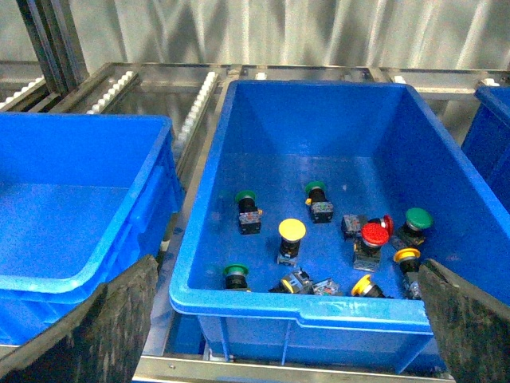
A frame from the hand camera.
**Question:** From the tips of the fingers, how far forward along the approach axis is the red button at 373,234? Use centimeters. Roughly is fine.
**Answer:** 29 cm

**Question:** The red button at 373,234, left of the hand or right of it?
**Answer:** Right

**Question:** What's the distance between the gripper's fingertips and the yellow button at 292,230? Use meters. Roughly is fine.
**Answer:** 0.37 m

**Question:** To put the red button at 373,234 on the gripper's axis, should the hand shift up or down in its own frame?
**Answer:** Down

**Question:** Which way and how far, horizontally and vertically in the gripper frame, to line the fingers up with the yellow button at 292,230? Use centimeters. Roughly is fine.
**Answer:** Right: 5 cm, down: 21 cm

